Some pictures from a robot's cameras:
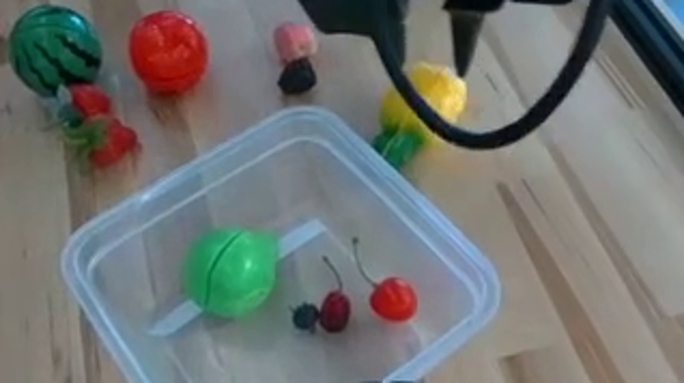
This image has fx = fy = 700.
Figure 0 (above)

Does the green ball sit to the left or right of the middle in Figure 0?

Left

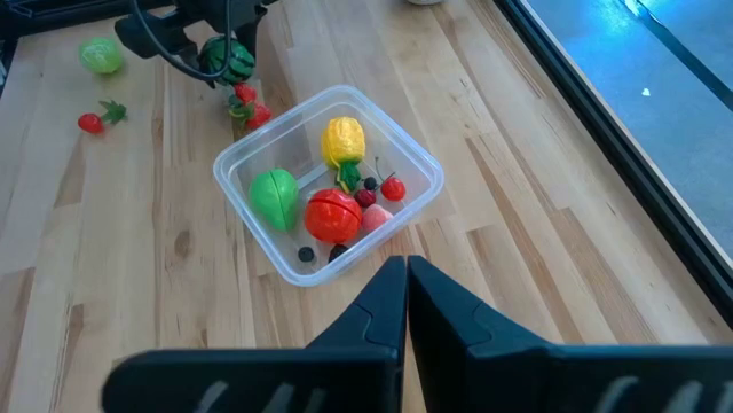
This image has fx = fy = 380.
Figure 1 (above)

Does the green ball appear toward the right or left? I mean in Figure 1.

Left

